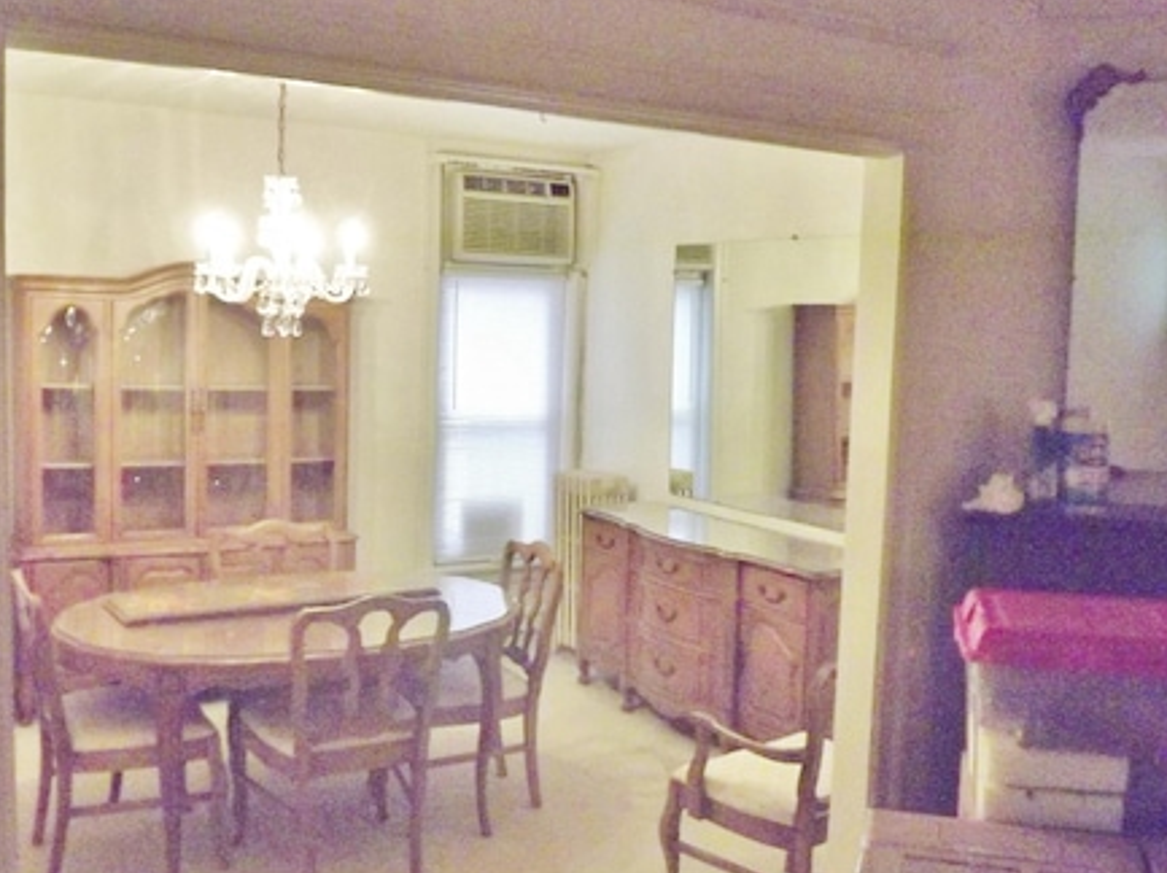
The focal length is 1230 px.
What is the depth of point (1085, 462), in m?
2.455
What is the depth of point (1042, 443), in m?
2.500
